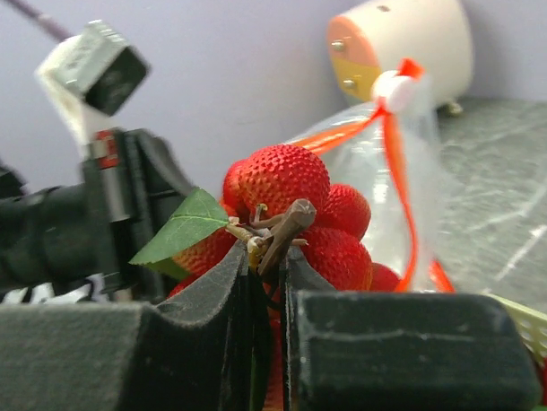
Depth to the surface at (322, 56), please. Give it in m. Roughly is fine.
I'd estimate 0.80m.
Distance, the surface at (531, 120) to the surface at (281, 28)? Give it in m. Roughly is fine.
About 0.50m.
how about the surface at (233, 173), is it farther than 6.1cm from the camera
yes
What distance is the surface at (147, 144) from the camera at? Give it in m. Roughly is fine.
Close to 0.20m.
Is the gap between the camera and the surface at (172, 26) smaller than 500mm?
no
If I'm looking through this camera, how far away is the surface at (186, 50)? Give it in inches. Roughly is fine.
I'd say 26in.
